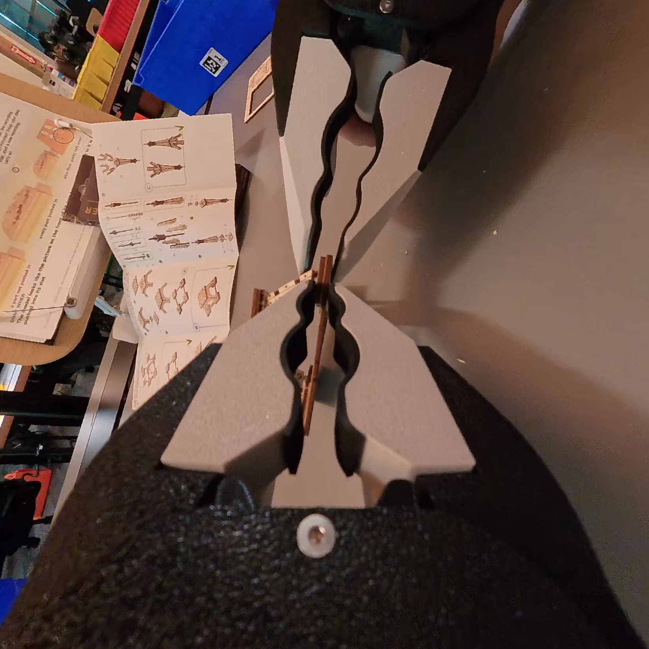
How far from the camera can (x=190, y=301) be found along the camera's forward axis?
1.136ft

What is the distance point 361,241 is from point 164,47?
1.878 feet

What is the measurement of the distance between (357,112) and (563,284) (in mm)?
139

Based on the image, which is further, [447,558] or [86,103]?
[86,103]

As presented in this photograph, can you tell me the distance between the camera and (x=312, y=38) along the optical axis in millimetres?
134

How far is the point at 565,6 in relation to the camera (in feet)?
0.582

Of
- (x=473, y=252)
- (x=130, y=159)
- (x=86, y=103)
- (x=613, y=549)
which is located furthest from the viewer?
(x=86, y=103)

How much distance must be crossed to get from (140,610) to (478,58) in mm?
193

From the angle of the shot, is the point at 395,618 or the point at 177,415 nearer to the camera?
the point at 395,618

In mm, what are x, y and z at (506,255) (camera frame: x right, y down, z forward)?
(94, -36, 166)

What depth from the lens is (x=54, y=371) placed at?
1557 mm

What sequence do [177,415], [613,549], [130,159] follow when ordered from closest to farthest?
[177,415], [613,549], [130,159]

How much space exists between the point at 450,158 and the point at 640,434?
17.3 cm

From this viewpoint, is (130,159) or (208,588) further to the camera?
(130,159)

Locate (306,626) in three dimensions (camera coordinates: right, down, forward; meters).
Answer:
(-0.002, 0.039, 0.042)

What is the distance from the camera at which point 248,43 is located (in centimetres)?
47.0

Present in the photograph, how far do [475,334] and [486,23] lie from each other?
0.133 metres

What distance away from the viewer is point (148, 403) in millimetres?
76

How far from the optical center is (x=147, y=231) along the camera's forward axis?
0.358 meters

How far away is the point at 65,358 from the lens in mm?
1664

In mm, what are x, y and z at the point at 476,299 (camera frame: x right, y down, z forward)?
(81, -14, 170)

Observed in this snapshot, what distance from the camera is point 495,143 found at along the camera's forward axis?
0.607 feet

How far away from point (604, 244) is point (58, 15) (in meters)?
2.791
